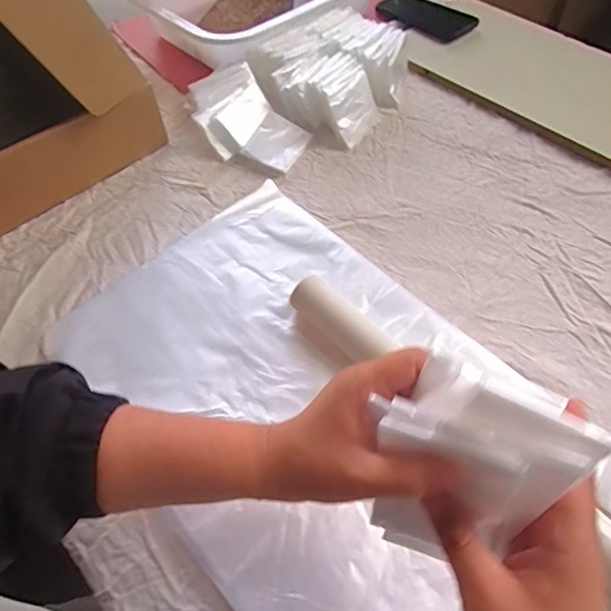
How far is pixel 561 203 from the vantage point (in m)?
0.561

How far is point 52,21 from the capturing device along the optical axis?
0.416 metres

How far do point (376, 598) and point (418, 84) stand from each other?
0.650 metres

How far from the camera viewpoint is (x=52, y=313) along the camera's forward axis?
47.7cm

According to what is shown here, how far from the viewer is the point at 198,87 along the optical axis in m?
0.617

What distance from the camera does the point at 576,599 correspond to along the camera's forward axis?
19.8 centimetres

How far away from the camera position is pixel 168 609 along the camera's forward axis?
0.338 metres

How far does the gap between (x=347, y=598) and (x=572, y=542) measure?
0.628ft

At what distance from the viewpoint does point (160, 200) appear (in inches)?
21.95

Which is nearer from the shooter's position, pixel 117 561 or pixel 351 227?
pixel 117 561

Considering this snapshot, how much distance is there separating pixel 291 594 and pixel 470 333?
28.3 centimetres

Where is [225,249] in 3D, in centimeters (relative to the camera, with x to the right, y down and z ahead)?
(-8.7, -6.2, 50.9)

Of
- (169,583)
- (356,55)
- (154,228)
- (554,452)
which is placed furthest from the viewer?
(356,55)

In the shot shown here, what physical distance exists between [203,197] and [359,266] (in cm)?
21.1

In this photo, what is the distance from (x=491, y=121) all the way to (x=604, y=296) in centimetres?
29.8

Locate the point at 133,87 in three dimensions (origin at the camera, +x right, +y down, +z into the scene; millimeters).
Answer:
(-196, -248, 527)

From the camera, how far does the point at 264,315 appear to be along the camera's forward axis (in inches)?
18.31

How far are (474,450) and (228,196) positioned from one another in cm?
44.1

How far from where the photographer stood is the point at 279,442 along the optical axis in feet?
0.856

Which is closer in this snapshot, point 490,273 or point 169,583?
point 169,583

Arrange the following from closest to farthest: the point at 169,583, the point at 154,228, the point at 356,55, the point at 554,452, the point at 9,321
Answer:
1. the point at 554,452
2. the point at 169,583
3. the point at 9,321
4. the point at 154,228
5. the point at 356,55

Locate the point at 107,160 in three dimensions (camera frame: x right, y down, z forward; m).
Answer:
(-0.242, -0.178, 0.566)

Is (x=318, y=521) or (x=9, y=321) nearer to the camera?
(x=318, y=521)
